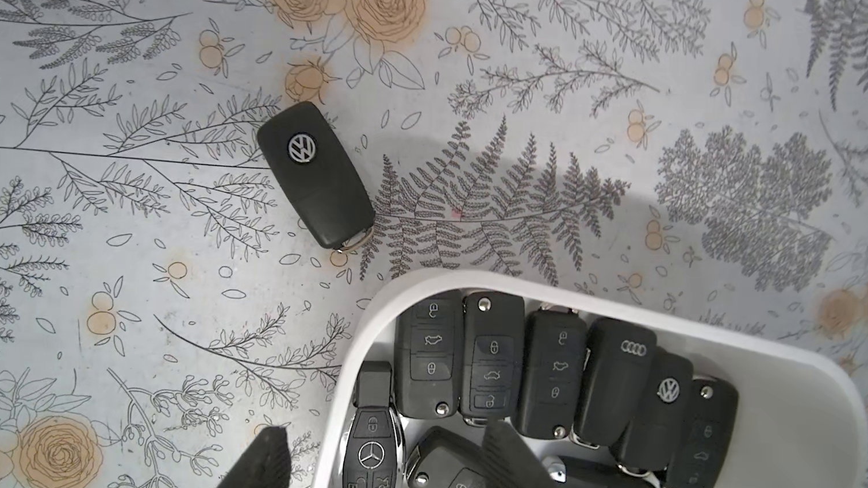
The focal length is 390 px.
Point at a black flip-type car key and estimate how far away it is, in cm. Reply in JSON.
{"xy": [310, 164], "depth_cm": 18.0}
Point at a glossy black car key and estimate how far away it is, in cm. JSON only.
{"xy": [644, 449], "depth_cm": 21.4}
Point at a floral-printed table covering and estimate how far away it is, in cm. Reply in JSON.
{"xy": [613, 68], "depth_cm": 21.4}
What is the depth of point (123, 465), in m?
0.195
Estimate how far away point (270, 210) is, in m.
0.195
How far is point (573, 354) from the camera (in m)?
0.204
